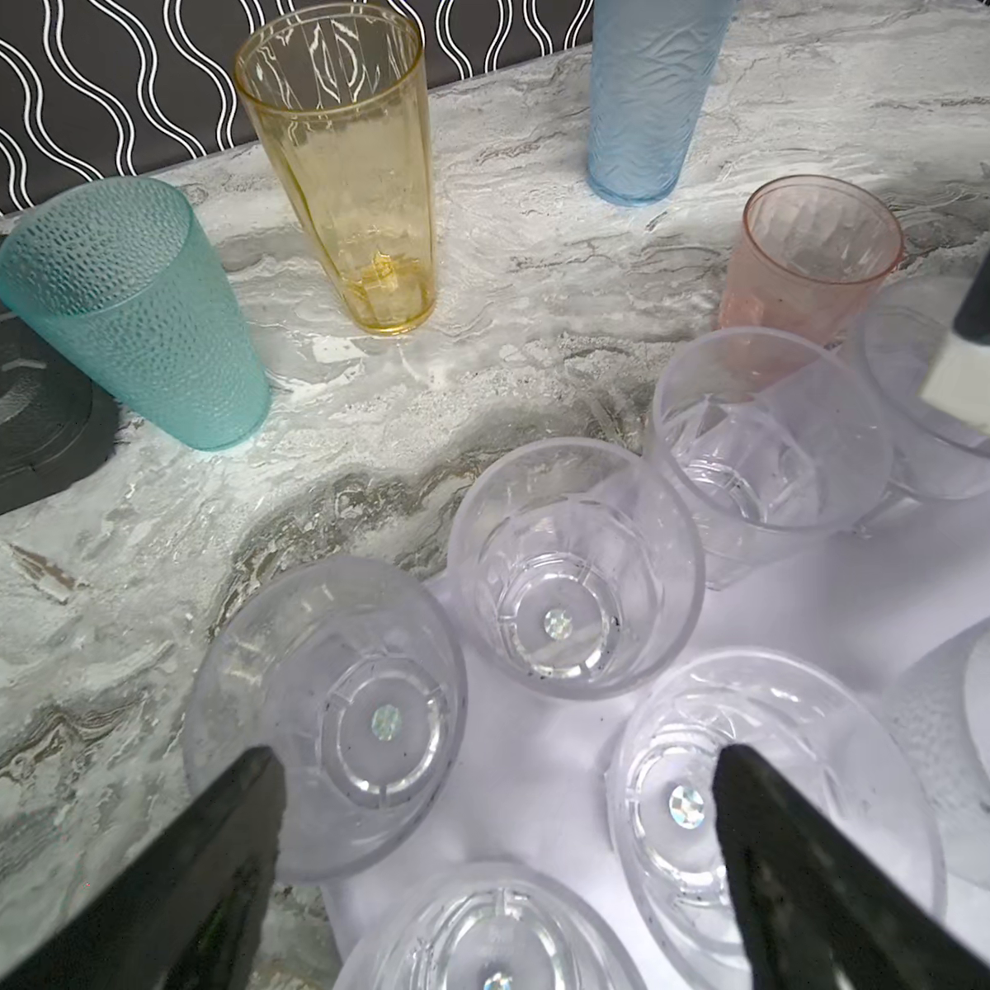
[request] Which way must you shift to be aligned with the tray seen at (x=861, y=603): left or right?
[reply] Right
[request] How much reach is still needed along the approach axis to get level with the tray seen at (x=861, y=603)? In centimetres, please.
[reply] 14.1 centimetres
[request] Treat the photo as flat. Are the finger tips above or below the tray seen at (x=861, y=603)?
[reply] Below
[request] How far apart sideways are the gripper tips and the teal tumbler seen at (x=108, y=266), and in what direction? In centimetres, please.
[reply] Left by 18.5 centimetres
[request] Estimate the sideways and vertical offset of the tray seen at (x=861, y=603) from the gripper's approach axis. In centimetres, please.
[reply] Right by 16.8 centimetres, down by 8.1 centimetres
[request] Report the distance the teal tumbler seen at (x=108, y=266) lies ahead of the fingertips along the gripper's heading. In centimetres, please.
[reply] 21.2 centimetres
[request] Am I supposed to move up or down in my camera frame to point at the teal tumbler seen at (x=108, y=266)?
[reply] Up
